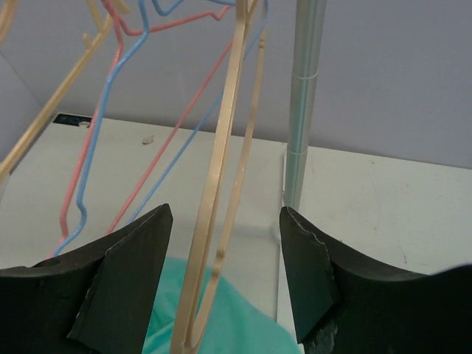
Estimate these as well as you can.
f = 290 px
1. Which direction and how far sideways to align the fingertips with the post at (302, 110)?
2.6 in right.
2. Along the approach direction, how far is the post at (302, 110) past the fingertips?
Approx. 5.4 in.
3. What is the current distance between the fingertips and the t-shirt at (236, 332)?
Approx. 13.2 in.
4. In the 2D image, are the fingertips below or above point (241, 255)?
Above.
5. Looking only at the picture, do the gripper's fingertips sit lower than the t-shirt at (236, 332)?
No.
